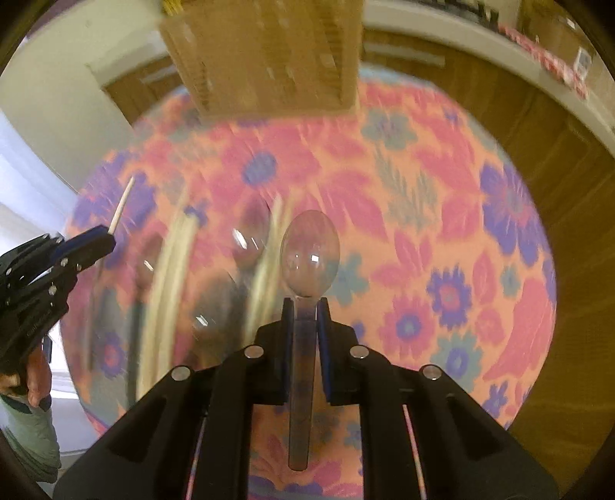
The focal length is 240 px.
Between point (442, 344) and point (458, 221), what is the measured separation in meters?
0.10

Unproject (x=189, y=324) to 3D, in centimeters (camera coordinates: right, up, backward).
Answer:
(-8.6, -5.4, -15.2)

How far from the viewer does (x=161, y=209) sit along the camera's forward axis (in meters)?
0.19

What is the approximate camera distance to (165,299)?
0.16m

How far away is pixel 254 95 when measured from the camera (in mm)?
195

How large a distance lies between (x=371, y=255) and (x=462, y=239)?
8.0 cm

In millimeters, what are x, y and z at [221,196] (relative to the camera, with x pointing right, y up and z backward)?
(-73, 46, -189)

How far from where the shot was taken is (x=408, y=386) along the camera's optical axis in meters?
0.06

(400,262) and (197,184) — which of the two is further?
(197,184)

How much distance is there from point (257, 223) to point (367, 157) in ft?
0.36

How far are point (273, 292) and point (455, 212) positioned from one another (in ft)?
0.52

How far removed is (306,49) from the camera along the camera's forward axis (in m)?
0.14

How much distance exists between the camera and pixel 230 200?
0.19 metres

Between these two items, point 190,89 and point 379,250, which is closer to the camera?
point 379,250

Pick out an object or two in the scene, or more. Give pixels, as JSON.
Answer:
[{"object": "clear plastic spoon", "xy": [309, 254]}]

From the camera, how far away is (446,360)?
5.07 inches

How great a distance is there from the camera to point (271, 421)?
0.12m

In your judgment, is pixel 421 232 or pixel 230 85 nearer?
pixel 421 232
